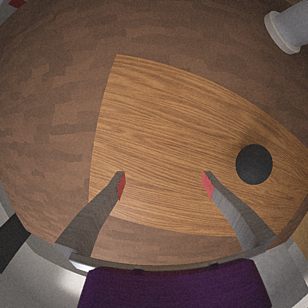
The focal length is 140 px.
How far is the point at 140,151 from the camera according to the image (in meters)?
0.184

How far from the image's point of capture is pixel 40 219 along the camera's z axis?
265mm

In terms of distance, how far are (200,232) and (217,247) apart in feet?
0.329

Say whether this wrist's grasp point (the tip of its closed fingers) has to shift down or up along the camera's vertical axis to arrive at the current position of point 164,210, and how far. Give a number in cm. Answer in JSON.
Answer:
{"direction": "down", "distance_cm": 7.0}

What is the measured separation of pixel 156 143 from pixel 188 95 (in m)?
0.076

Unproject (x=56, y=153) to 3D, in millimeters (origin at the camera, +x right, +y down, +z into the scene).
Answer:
(-167, -1, 192)

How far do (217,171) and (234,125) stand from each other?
0.239 ft

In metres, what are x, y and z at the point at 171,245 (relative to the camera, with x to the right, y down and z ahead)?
(0.040, 0.206, 0.254)

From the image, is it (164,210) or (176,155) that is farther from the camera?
(164,210)

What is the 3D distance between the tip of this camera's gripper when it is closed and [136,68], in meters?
0.138

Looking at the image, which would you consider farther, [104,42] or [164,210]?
[164,210]

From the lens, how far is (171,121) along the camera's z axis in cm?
16.9

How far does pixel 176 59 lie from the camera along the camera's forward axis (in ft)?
0.466

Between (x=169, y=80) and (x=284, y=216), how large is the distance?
452 mm

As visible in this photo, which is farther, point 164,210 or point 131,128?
point 164,210

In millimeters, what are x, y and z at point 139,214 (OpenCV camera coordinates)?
(-25, 107, 222)

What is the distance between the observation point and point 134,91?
158 millimetres

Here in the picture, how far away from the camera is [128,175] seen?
19.7 cm

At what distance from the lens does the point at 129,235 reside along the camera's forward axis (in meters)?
0.246

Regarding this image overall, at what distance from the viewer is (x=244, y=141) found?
171 millimetres

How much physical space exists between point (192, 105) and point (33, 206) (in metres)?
0.445

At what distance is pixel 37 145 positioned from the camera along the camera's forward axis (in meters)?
0.189

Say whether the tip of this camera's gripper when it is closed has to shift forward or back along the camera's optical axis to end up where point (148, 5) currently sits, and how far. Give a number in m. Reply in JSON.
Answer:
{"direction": "back", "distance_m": 0.036}

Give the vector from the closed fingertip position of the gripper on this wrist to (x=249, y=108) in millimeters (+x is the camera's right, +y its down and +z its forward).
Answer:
(126, -91, 8)

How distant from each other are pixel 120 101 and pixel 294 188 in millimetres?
418
